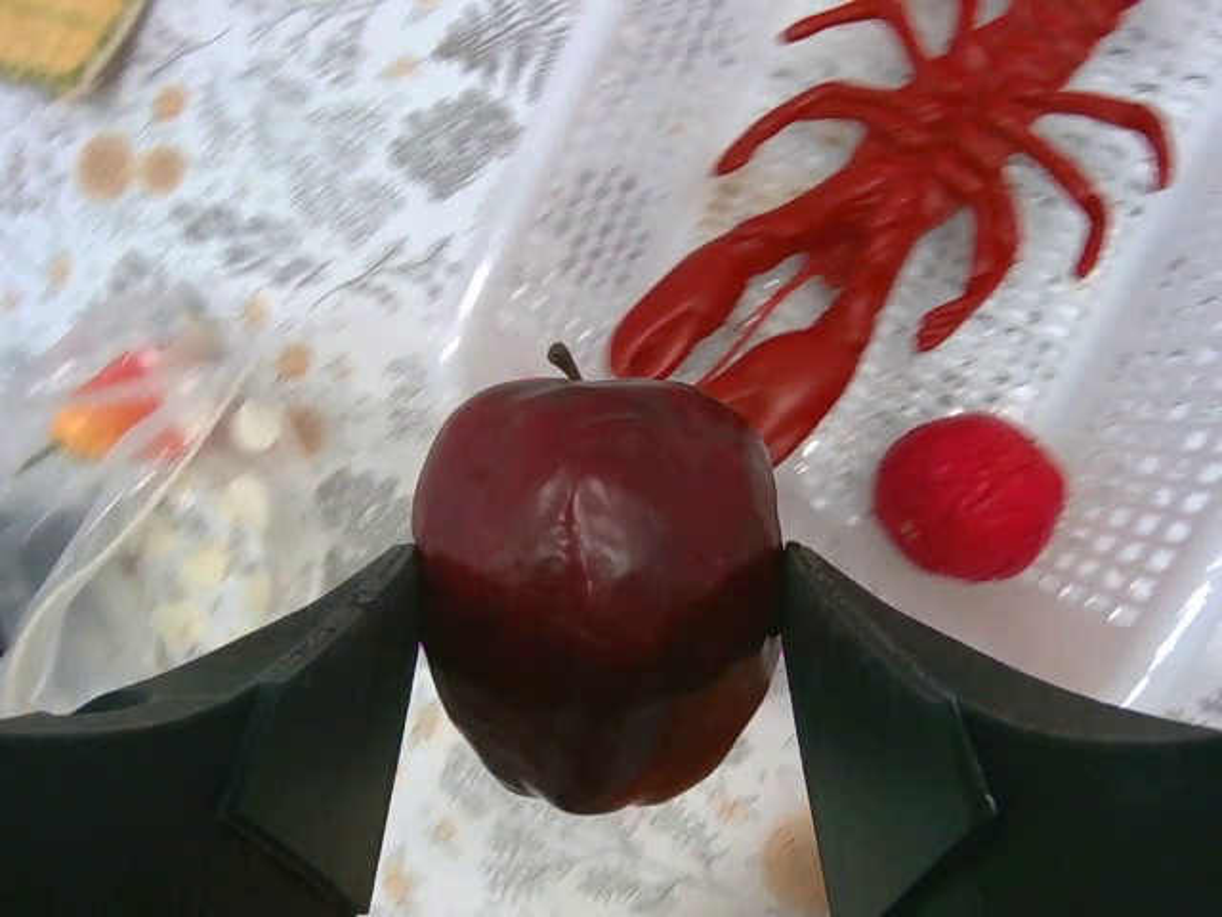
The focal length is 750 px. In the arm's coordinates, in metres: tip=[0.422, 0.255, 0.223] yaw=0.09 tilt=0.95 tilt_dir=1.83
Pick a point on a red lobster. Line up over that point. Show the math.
Red lobster: at (944, 134)
Going straight down, the gripper lands at: (604, 563)
Gap right in the image ≈ 0.096 m
Gap up in the image ≈ 0.155 m
Image right, in the arm's axes = (cos(yaw), sin(yaw)) = (cos(0.09), sin(0.09)) = (0.996, 0.090)
Image up, in the arm's axes = (-sin(yaw), cos(yaw)) = (-0.090, 0.996)
Move = gap right × image right + gap up × image up = 0.096 × (0.996, 0.090) + 0.155 × (-0.090, 0.996) = (0.082, 0.163) m
Goal = tip + move = (0.422, 0.255) + (0.082, 0.163) = (0.504, 0.418) m
Length of the move = √(0.082² + 0.163²) = 0.182 m
Lined up before moving (within 0.02 m)? 0.182 ≥ 0.02, so no
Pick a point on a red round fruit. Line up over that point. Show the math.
Red round fruit: at (969, 495)
Going straight down, the gripper lands at: (604, 563)
Gap right in the image ≈ 0.098 m
Gap up in the image ≈ 0.015 m
Image right, in the arm's axes = (cos(yaw), sin(yaw)) = (cos(0.09), sin(0.09)) = (0.996, 0.090)
Image up, in the arm's axes = (-sin(yaw), cos(yaw)) = (-0.090, 0.996)
Move = gap right × image right + gap up × image up = 0.098 × (0.996, 0.090) + 0.015 × (-0.090, 0.996) = (0.096, 0.024) m
Goal = tip + move = (0.422, 0.255) + (0.096, 0.024) = (0.518, 0.279) m
Length of the move = √(0.096² + 0.024²) = 0.099 m
Lined up before moving (within 0.02 m)? 0.099 ≥ 0.02, so no
